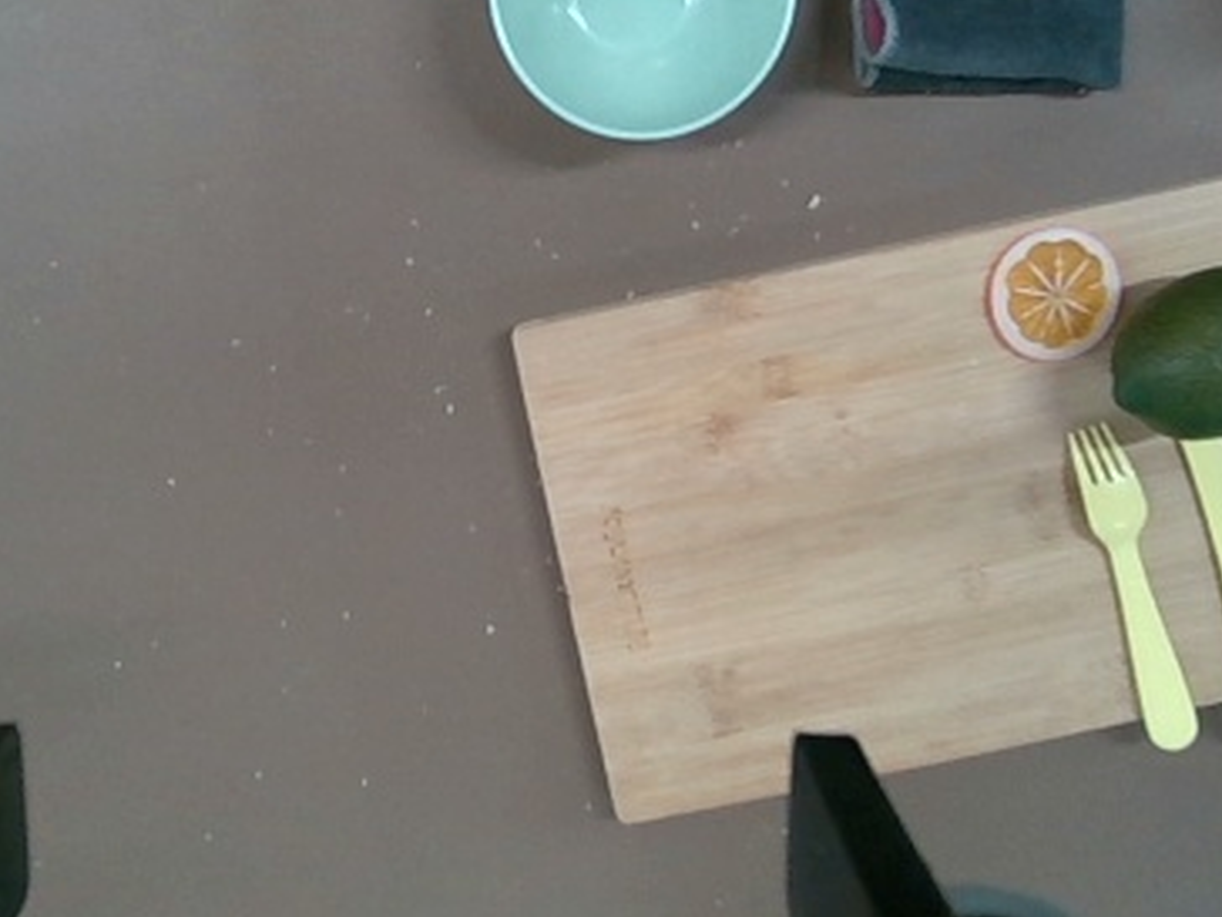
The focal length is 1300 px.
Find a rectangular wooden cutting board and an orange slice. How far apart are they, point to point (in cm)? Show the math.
Rectangular wooden cutting board: at (898, 488), depth ≈ 57.4 cm
Orange slice: at (1059, 293), depth ≈ 55.7 cm
Offset in the image plane ≈ 10.8 cm
Depth offset = 57.4 - 55.7 = 1.7 cm
Distance = √(offset in the image plane² + depth offset²) = √(10.8² + 1.7²) = 10.9 cm
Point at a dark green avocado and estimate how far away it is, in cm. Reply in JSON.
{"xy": [1220, 347], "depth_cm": 50.4}
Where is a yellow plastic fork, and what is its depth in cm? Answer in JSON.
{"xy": [1136, 572], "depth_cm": 57.5}
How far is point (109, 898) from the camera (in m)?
0.619
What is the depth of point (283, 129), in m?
0.567
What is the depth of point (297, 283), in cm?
57.7
